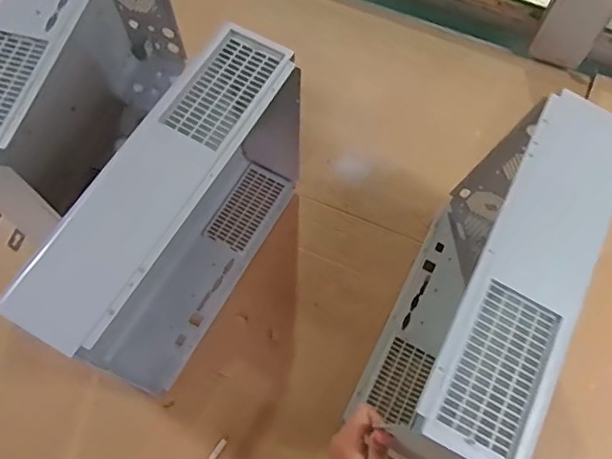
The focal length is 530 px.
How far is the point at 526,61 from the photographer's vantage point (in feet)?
3.384

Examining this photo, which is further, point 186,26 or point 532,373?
point 186,26

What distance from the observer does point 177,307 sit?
837 mm

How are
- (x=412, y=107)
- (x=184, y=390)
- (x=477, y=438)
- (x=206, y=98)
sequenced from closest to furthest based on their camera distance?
1. (x=477, y=438)
2. (x=206, y=98)
3. (x=184, y=390)
4. (x=412, y=107)

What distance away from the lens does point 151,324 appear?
82.3 centimetres

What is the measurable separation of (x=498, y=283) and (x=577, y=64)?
0.666 meters

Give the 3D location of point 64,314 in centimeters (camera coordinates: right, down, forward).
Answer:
(-27.2, 9.6, 59.4)

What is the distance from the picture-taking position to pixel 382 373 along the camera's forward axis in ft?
2.546

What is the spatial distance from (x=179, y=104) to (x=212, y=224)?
0.292 meters

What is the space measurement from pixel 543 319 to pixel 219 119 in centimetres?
41.0

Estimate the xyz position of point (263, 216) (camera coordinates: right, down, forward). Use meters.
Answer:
(-0.073, -0.022, 0.906)

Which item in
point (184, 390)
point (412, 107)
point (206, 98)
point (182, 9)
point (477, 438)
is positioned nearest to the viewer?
point (477, 438)

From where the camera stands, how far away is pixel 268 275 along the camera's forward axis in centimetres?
85.5

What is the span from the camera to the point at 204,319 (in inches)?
32.51

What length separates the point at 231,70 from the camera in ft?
2.078

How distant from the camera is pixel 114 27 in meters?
0.955

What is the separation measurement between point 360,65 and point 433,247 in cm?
33.6

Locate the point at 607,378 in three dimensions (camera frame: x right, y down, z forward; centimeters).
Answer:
(45.9, 22.7, 79.1)

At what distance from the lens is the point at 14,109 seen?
597 mm

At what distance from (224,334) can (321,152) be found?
1.155 ft

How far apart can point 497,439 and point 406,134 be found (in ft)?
1.917

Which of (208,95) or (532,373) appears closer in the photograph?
(532,373)
